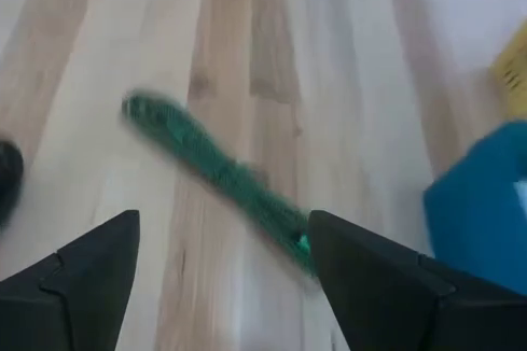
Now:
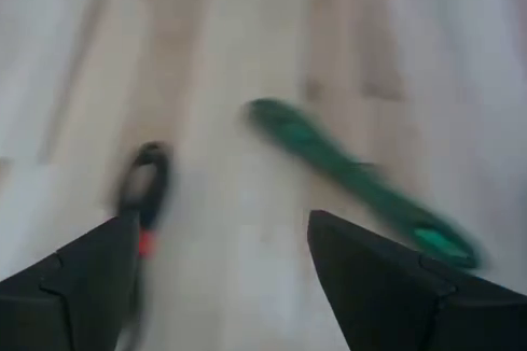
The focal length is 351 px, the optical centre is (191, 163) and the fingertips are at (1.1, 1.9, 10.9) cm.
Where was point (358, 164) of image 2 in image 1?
[238, 166]
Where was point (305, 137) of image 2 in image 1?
[183, 135]
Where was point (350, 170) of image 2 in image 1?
[228, 172]
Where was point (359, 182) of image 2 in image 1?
[236, 185]
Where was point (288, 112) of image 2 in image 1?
[167, 107]
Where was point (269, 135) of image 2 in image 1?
[146, 132]
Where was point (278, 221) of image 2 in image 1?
[147, 227]
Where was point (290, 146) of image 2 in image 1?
[166, 145]
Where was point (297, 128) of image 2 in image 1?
[176, 125]
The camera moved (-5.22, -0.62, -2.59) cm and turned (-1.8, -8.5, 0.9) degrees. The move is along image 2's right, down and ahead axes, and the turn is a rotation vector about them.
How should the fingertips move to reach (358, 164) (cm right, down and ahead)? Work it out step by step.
Same point in image 1: (238, 166)
Lens distortion: small
With the camera's turn undone = (238, 166) rotated by (1.8, 8.5, -0.9) degrees = (292, 154)
Shift in x = 292 - 358 = -66 px
Pixels from centre = 292 - 191 = 101 px
Depth = (focal length * move right - pixels from centre * move ahead) / shift = (351 * (-5.22) - 101 * (-2.59)) / (-66) = (-1832.22 - (-261.59)) / (-66) = -1570.63 / (-66) = 23.8 cm
Right of the camera = (x - centre x) * depth / focal length = (358 - 191) * 23.8 / 351 = 11.3 cm
Down from the camera = (y - centre y) * depth / focal length = (164 - 163) * 23.8 / 351 = 0.1 cm
From the fingertips = (right, down, depth) - fingertips = (11.3, 0.1, 23.8) - (1.1, 1.9, 10.9) = (10.2, -1.8, 12.9) cm
If I closed now, would that point be between the fingertips? no
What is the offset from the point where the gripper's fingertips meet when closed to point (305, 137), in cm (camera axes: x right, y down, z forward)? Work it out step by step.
Same point in image 1: (183, 135)
Lens distortion: small
With the camera's turn undone = (183, 135) rotated by (1.8, 8.5, -0.9) degrees = (235, 123)
Shift in x = 235 - 305 = -70 px
Pixels from centre = 235 - 191 = 44 px
Depth = (focal length * move right - pixels from centre * move ahead) / shift = (351 * (-5.22) - 44 * (-2.59)) / (-70) = (-1832.22 - (-113.96)) / (-70) = -1718.26 / (-70) = 24.5 cm
Right of the camera = (x - centre x) * depth / focal length = (305 - 191) * 24.5 / 351 = 8.0 cm
Down from the camera = (y - centre y) * depth / focal length = (137 - 163) * 24.5 / 351 = -1.8 cm
From the fingertips = (right, down, depth) - fingertips = (8.0, -1.8, 24.5) - (1.1, 1.9, 10.9) = (6.9, -3.7, 13.6) cm
If I closed now, would that point be between the fingertips? no
